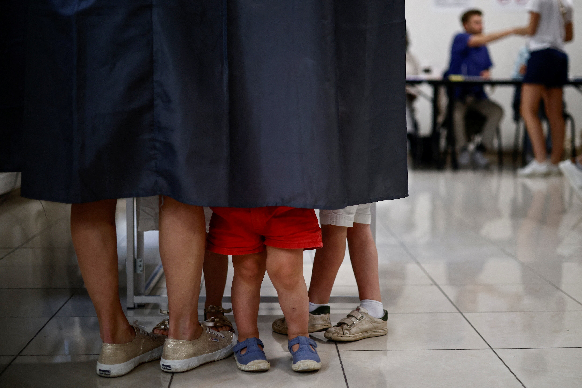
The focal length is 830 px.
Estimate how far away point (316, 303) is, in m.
2.717
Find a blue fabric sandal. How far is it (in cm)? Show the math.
Position in the image: (251, 356)
Opposite edges: (240, 342), (263, 370)
Size in pixels = sqrt((263 - 240)**2 + (370 - 342)**2) = 36 px
Real size ~ 10.6 cm
Distance = focal length * real size / size in pixels = 830 * 10.6 / 36 = 244.4 cm
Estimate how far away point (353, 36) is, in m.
2.235
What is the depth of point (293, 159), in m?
2.158
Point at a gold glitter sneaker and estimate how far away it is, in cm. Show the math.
Position in the image: (197, 350)
Opposite edges: (160, 362), (236, 338)
Size in pixels = sqrt((236 - 160)**2 + (362 - 338)**2) = 80 px
Real size ~ 22.9 cm
Distance = focal length * real size / size in pixels = 830 * 22.9 / 80 = 237.6 cm
